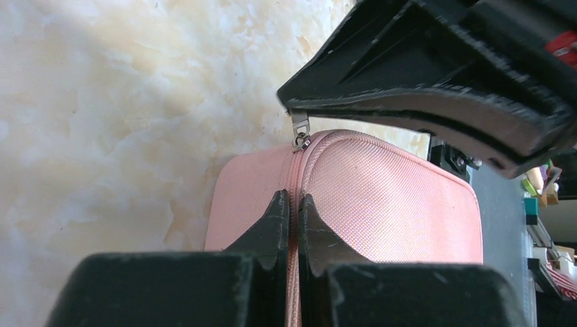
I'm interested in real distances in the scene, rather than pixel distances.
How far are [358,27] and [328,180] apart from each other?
80 millimetres

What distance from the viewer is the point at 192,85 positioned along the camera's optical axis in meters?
0.215

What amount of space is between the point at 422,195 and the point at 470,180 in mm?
428

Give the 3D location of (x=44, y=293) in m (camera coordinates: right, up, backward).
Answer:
(-0.124, -0.065, -0.145)

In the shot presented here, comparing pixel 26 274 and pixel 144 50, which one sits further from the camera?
pixel 144 50

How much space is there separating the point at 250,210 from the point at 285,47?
0.184 m

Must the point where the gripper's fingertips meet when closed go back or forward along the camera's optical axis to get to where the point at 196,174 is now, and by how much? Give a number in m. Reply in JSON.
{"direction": "forward", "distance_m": 0.058}

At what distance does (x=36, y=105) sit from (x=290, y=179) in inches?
5.51

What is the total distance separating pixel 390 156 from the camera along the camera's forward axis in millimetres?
194

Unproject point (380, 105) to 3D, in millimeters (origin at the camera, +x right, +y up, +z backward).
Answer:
(41, 27, -138)

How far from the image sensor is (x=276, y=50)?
0.277 meters

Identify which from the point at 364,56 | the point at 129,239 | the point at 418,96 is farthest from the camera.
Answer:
the point at 129,239

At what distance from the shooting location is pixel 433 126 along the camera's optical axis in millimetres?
136

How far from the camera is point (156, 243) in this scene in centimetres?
18.3

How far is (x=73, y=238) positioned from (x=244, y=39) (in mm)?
192

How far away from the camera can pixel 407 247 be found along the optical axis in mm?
195

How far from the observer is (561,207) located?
11.288 ft

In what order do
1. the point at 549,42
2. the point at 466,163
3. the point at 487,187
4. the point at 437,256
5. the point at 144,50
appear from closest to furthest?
the point at 549,42
the point at 144,50
the point at 437,256
the point at 466,163
the point at 487,187

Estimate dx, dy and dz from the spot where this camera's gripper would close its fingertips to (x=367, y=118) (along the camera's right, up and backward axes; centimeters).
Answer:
(3.9, 4.2, -0.3)

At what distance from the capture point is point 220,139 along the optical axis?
0.223 m

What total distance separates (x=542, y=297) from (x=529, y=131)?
1.038 metres

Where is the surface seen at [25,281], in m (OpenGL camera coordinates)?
(-0.130, -0.057, -0.141)

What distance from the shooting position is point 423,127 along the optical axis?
0.143 meters

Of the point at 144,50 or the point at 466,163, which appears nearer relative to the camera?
the point at 144,50

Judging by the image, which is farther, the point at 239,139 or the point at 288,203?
the point at 239,139

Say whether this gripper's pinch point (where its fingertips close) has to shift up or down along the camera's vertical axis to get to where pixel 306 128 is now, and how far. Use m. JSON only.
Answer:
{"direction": "up", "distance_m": 0.038}

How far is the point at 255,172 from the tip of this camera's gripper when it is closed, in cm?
3.8
